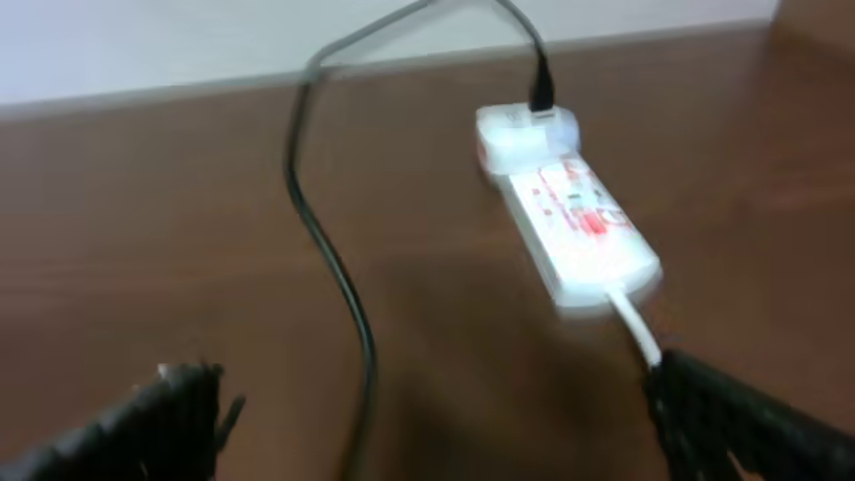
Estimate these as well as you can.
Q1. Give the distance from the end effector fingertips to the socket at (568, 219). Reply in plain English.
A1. The Euclidean distance from the gripper fingertips to the socket at (568, 219) is 20.6 centimeters.

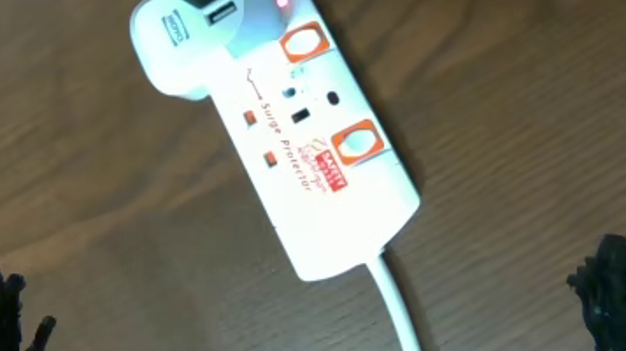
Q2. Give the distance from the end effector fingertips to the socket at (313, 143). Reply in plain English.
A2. The Euclidean distance from the gripper fingertips to the socket at (313, 143) is 17.1 centimeters.

